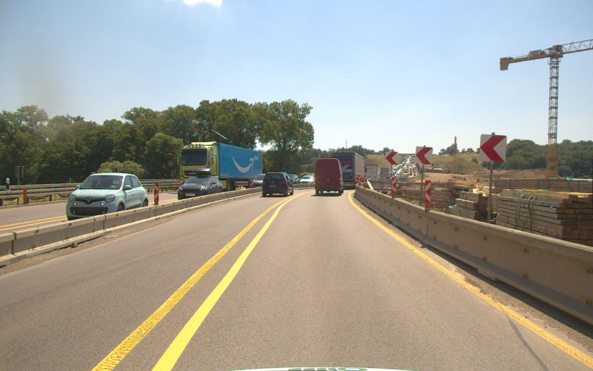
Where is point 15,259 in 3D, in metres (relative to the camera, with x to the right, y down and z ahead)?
(-4.84, 1.24, 8.44)

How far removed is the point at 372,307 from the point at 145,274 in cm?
377

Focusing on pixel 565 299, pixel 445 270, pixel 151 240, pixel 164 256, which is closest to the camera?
pixel 565 299

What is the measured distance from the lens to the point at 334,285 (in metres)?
7.47

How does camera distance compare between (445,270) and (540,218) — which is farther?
(540,218)

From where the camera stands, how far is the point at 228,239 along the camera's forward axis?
40.1ft

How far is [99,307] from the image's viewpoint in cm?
583

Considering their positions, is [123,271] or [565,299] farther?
[123,271]

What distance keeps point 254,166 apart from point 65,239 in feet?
139

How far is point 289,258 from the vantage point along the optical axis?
32.2 ft

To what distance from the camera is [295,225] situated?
15820 millimetres

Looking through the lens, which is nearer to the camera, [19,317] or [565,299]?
[19,317]

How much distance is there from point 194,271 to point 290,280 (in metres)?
1.66

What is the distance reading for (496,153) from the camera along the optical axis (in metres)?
9.73

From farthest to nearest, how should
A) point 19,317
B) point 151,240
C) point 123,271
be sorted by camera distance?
1. point 151,240
2. point 123,271
3. point 19,317

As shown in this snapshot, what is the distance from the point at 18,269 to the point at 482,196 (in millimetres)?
14867

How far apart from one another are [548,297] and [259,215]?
1401 cm

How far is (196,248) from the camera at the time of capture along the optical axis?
35.7 feet

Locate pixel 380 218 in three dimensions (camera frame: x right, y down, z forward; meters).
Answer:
(2.94, 1.27, 18.42)

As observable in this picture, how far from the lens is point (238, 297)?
6.71 meters

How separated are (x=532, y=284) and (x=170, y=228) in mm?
10471

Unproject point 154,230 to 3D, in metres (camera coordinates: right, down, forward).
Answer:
(-4.15, 1.30, 14.10)

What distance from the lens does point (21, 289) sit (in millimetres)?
6832
